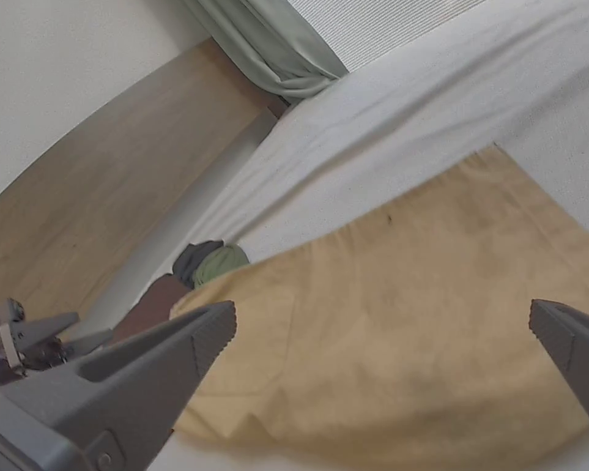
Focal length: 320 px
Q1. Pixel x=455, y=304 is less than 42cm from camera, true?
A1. yes

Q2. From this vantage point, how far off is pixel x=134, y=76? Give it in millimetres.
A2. 1072mm

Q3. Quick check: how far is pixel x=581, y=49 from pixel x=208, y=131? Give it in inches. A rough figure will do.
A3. 46in

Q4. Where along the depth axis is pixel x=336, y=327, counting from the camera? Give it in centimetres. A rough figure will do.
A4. 28cm

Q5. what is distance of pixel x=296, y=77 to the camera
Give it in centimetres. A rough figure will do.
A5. 121cm

